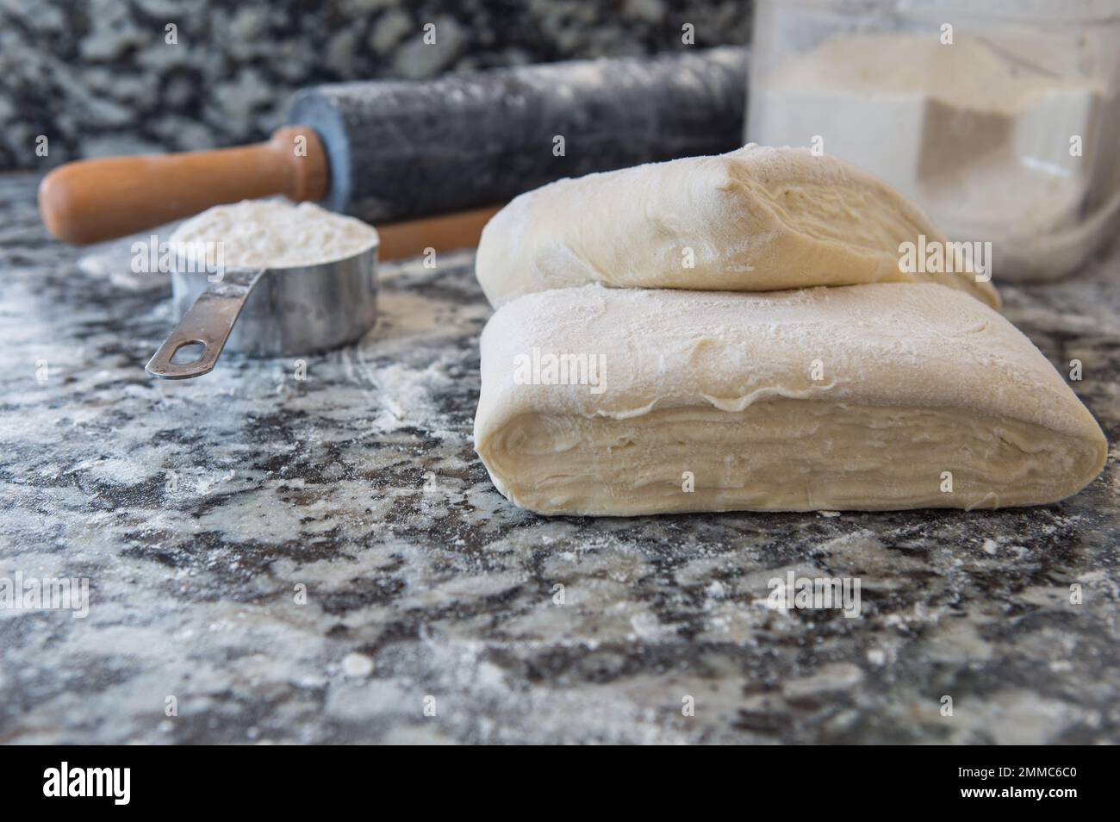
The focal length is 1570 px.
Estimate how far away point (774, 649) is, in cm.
43.0
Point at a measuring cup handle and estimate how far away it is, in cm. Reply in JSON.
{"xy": [205, 326], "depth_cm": 51.9}
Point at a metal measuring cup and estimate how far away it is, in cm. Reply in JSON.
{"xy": [270, 313], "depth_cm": 57.1}
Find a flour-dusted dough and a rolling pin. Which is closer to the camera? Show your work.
Flour-dusted dough: pixel (771, 404), depth ≈ 47.4 cm
Rolling pin: pixel (426, 148), depth ≈ 69.3 cm
Compare the depths: 47.4 < 69.3
Closer to the camera: flour-dusted dough
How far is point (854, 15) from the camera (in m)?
0.672
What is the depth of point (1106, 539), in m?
0.473
